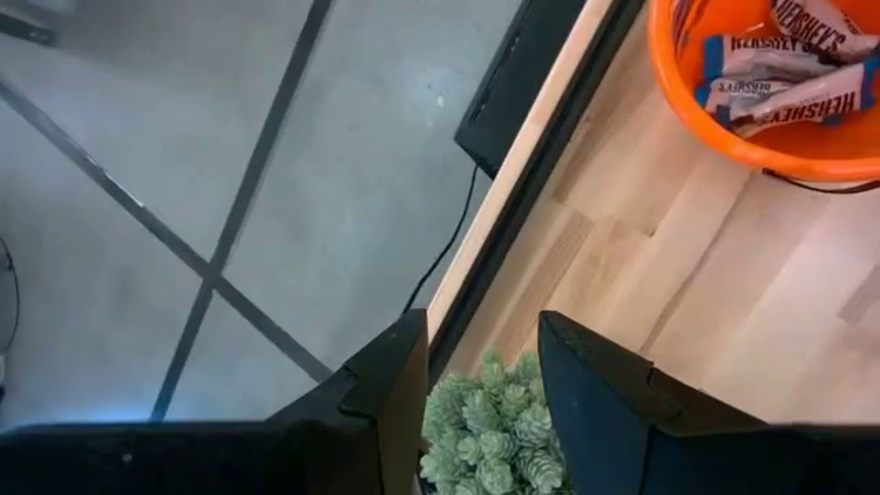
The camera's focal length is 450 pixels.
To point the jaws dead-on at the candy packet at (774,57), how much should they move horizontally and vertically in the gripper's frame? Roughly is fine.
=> Right: 21 cm; up: 8 cm
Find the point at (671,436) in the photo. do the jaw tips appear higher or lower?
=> Higher
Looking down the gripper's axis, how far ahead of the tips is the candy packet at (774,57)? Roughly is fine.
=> Around 23 cm
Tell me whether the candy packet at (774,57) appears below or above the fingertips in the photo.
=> Above
